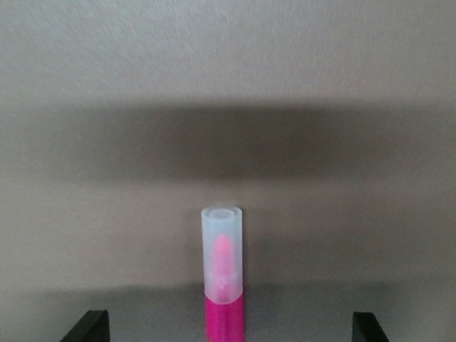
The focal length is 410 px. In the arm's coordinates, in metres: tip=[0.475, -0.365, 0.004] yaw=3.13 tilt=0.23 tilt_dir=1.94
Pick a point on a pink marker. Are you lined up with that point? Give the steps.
Pink marker: at (224, 326)
Spot straight below the gripper: (231, 318)
Error right in the picture: about -0.004 m
Error up in the picture: about -0.003 m
Picture right, in the arm's axes = (cos(yaw), sin(yaw)) = (cos(3.13), sin(3.13)) = (-1.000, 0.012)
Picture up, in the arm's axes = (-sin(yaw), cos(yaw)) = (-0.012, -1.000)
Move = error right * picture right + error up * picture up = -0.004 * (-1.000, 0.012) + (-0.003) * (-0.012, -1.000) = (0.004, 0.003) m
New position = tip + move = (0.475, -0.365) + (0.004, 0.003) = (0.479, -0.362) m
Distance to move = sqrt(0.004^2 + 0.003^2) = 0.005 m
Lined up (within 0.02 m)? 0.005 < 0.02, so yes
